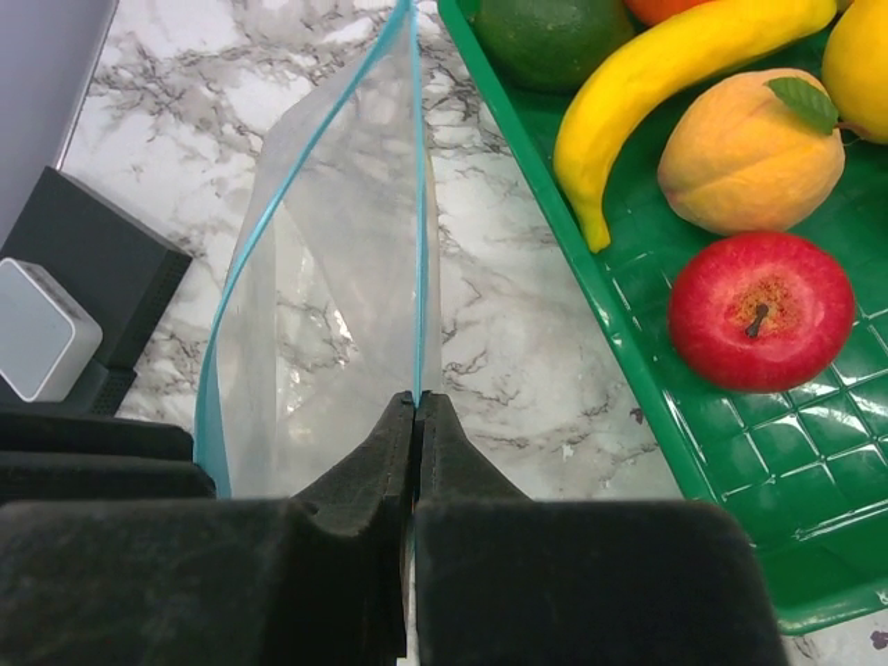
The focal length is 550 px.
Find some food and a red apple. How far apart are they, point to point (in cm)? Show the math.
Food: at (744, 165), depth ≈ 24.1 cm
Red apple: at (763, 301), depth ≈ 23.8 cm
Gap in the image plane ≈ 6.2 cm
Depth gap = 24.1 − 23.8 = 0.3 cm
Straight-line distance = √(gap in the image plane² + depth gap²) = √(6.2² + 0.3²) = 6.2 cm
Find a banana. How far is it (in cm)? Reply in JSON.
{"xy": [713, 38], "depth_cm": 25.7}
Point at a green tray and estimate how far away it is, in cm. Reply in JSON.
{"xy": [791, 461], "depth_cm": 28.1}
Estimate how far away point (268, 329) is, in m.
0.40
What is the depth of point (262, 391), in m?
0.40
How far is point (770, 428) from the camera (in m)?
0.29
